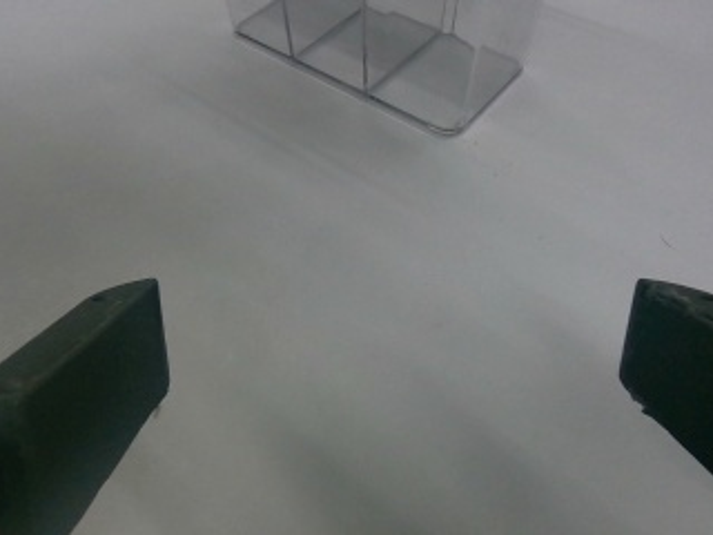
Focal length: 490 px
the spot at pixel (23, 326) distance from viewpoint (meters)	0.149
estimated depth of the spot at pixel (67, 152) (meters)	0.191
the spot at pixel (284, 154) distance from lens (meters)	0.186
